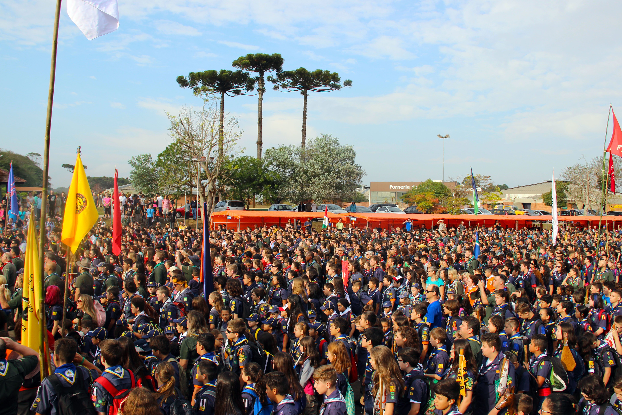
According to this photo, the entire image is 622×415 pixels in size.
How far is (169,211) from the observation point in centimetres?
2804

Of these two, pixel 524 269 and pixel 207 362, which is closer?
pixel 207 362

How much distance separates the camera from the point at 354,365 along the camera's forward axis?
16.0ft

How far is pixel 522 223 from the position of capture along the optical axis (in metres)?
27.3

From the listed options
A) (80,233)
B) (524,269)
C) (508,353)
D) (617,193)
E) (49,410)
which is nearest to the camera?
(49,410)

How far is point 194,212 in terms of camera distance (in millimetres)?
30572

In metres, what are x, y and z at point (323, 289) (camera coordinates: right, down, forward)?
(0.22, 1.42, 7.21)

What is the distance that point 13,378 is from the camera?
11.7 ft

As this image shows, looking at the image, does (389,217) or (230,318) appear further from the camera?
(389,217)

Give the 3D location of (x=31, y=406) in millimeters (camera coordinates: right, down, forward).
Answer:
(-2882, 2046, 4362)

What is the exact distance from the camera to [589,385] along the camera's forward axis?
3.63m

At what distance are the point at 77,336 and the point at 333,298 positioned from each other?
11.1ft

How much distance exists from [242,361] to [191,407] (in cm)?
80

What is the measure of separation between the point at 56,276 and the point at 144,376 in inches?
160

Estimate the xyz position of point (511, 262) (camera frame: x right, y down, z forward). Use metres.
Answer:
(4.42, 1.22, 9.15)

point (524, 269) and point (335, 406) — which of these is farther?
point (524, 269)

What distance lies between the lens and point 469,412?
3.90 meters

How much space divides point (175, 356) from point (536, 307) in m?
5.40

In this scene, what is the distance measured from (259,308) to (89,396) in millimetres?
2549

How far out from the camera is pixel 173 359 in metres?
4.32

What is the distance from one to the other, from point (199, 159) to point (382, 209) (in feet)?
43.1

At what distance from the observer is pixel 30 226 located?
4.58m

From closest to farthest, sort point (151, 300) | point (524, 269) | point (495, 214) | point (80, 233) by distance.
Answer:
point (80, 233) → point (151, 300) → point (524, 269) → point (495, 214)
